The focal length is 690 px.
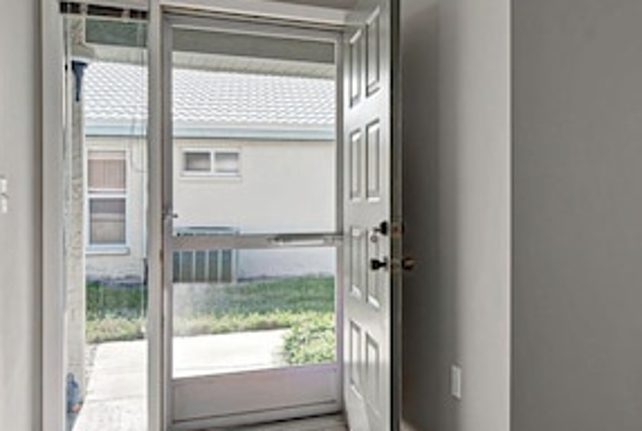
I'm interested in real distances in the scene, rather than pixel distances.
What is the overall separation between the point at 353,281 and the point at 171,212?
3.11ft

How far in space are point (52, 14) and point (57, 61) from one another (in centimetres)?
20

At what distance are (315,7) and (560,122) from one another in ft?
5.43

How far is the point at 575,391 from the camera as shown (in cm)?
228

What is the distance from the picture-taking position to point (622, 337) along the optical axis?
2332mm

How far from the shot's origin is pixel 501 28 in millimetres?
2258

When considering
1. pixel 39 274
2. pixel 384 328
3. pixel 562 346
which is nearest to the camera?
pixel 562 346

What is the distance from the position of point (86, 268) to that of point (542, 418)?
6.98ft

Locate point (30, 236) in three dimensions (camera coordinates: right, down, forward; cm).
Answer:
(-116, 9, 305)

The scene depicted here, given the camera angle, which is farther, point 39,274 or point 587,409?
point 39,274

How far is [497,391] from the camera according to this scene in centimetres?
230

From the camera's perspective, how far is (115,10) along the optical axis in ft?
10.8

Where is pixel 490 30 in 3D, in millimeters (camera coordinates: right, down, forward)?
(600, -645, 2343)

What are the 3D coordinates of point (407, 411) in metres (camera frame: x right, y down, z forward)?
(0.42, 0.92, 3.18)

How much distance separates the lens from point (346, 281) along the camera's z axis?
11.3ft

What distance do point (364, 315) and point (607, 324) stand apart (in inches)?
43.2

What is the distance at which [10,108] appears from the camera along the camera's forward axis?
8.44 feet

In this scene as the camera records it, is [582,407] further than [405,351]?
No

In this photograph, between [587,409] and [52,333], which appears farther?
[52,333]

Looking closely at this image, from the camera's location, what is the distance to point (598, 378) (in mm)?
2307

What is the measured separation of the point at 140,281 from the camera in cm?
336

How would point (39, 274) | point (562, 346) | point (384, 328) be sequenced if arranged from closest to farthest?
point (562, 346) < point (384, 328) < point (39, 274)

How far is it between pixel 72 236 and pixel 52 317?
0.36m
